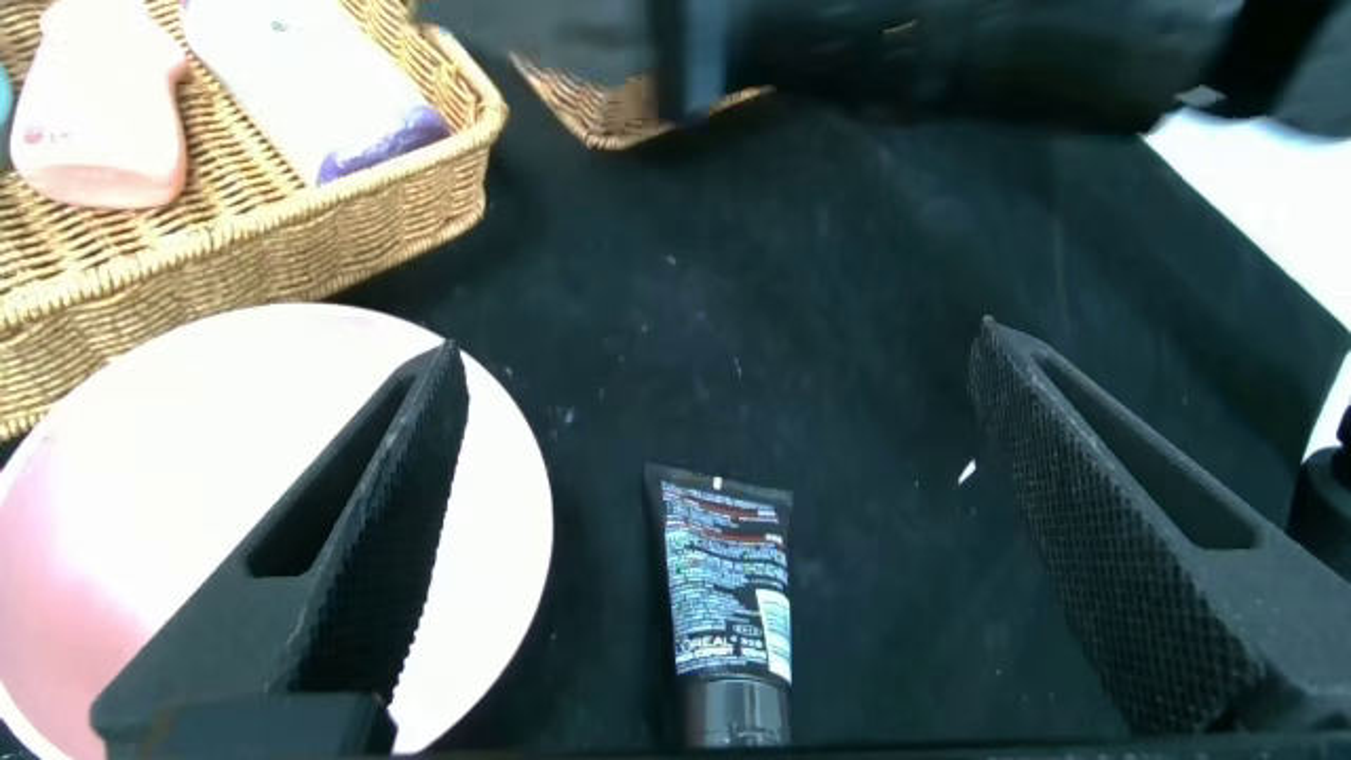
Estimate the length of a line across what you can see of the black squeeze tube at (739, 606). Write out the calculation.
Physical size ≈ 5.0 cm
Endpoints: (670, 606), (788, 606)
Size in the image = 788 - 670 = 118 px
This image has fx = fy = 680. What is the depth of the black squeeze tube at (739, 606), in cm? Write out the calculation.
Distance = focal length · physical size / size in the image = 680 · 5.0 / 118 = 28.8 cm
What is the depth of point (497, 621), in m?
0.226
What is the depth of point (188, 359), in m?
0.215
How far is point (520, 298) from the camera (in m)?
0.338
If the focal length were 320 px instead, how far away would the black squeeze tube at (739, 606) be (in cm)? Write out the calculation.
Distance = focal length · physical size / size in the image = 320 · 5.0 / 118 = 13.6 cm
